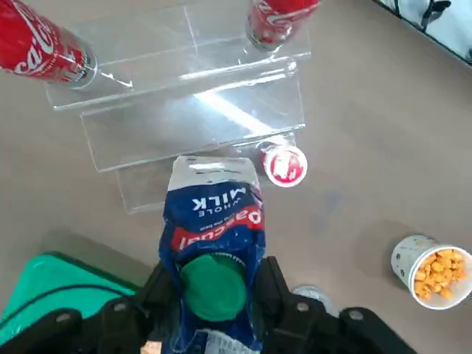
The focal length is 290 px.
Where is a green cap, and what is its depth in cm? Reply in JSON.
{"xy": [212, 278], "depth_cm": 11.6}
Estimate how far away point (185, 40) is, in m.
0.299
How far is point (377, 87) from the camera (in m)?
0.473
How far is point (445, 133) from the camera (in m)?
0.497
